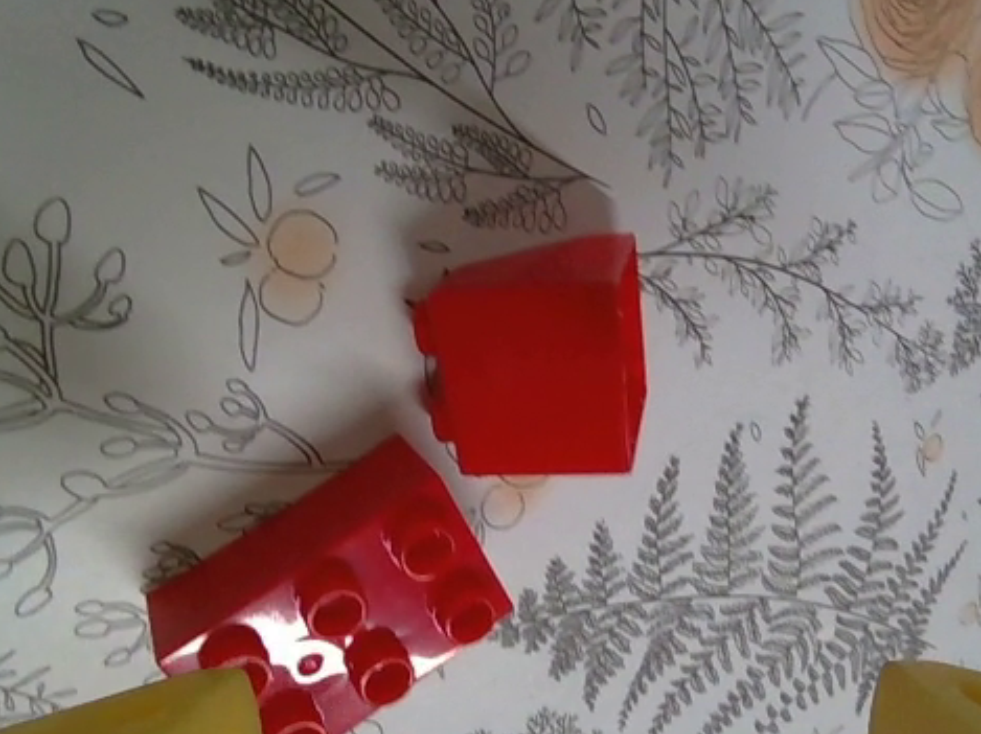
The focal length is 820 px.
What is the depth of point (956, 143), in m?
0.187
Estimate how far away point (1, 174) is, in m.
0.103
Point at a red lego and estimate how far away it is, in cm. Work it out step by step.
Pixel: (339, 601)
Edge pixels: (268, 522), (384, 703)
Size in pixels = sqrt((384 - 268)^2 + (703 - 522)^2) = 215 px
True size: about 3.4 cm
Distance from the camera = focal length * true size / size in pixels = 820 * 3.4 / 215 = 13.0 cm
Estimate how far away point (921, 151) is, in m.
0.183
